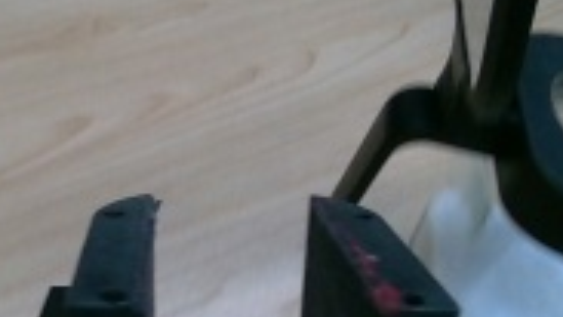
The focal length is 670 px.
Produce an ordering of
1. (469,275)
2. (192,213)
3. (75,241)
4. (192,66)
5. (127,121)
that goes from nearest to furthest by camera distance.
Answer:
(469,275) → (75,241) → (192,213) → (127,121) → (192,66)

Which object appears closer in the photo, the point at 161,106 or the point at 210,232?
the point at 210,232

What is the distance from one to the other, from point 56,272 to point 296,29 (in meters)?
0.187

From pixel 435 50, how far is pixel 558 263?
20.1 cm

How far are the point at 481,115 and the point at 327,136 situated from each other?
5.68 inches

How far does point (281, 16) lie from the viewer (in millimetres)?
345

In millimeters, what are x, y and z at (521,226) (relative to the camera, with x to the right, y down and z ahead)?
(51, 15, 155)

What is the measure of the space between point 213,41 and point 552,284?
19.6 centimetres

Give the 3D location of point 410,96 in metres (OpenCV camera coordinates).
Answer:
(0.031, -0.015, 0.173)

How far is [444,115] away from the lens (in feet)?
0.540

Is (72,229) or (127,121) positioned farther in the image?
(127,121)

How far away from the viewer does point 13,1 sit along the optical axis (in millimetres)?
308

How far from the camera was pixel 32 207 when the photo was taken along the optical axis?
0.215 m

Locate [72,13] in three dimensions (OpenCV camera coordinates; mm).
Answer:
(-99, -69, 310)

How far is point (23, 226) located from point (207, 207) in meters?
0.064

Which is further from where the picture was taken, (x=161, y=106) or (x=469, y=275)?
(x=161, y=106)

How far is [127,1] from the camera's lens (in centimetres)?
32.8

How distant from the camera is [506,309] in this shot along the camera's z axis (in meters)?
0.173

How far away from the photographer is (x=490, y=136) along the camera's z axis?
16.2cm

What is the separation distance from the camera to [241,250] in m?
0.222

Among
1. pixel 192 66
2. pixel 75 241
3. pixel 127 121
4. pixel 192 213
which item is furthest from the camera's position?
pixel 192 66

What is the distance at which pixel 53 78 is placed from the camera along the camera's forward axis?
10.62 inches

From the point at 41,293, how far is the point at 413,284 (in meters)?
0.142
